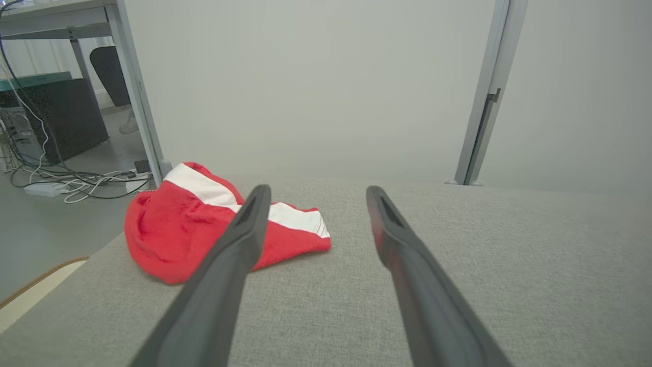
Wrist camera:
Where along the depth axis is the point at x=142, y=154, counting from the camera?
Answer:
about 57.6 inches
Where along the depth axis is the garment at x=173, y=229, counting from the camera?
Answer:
about 11.4 inches
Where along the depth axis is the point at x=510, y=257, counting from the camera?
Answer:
about 10.5 inches
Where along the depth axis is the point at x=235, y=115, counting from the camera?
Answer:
about 29.7 inches
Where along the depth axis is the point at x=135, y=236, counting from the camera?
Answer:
about 10.5 inches
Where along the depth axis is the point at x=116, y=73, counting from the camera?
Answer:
about 58.8 inches
